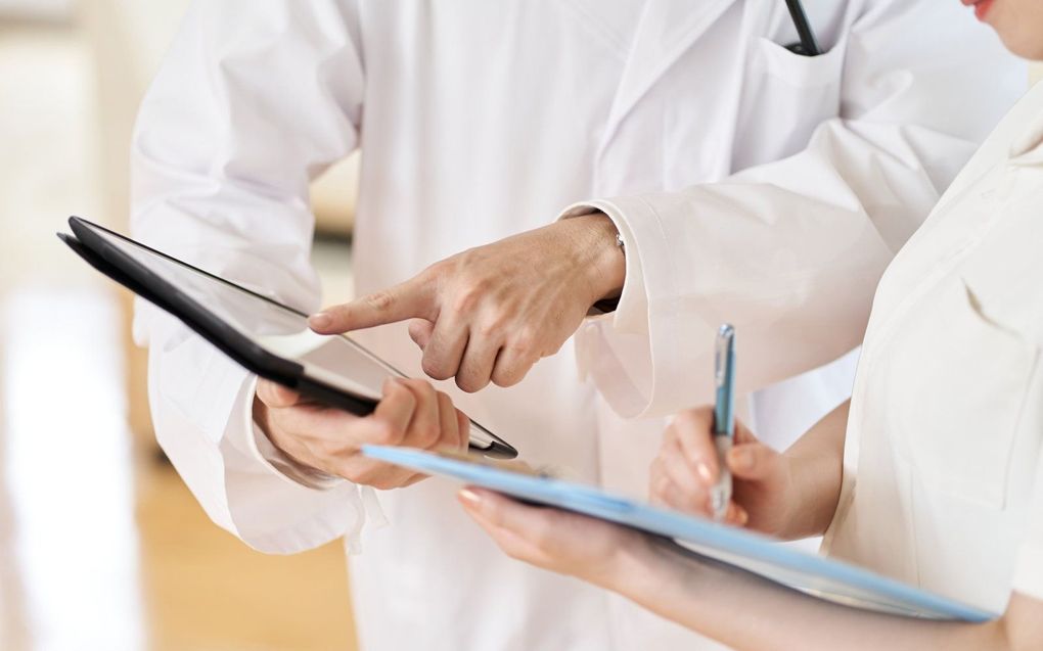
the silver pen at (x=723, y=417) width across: 10 millimetres.
